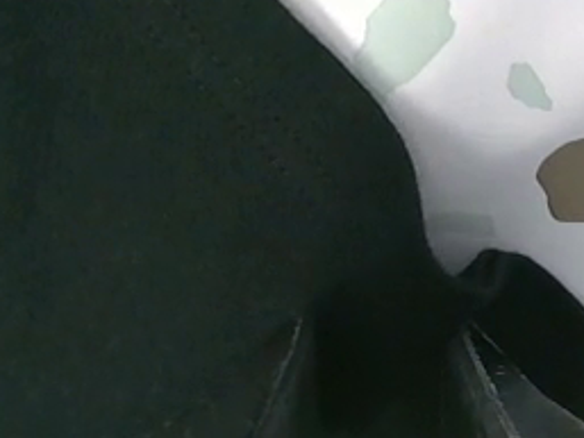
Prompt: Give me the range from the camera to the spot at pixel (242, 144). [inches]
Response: around 5.8 inches

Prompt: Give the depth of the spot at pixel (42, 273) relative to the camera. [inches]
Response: around 6.7 inches

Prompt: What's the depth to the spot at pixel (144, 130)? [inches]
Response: around 6.0 inches

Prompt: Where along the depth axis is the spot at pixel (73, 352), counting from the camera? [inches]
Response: around 6.9 inches

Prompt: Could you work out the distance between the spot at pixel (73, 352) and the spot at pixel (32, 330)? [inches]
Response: around 0.4 inches

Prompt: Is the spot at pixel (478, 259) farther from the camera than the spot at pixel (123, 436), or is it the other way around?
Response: the spot at pixel (123, 436)

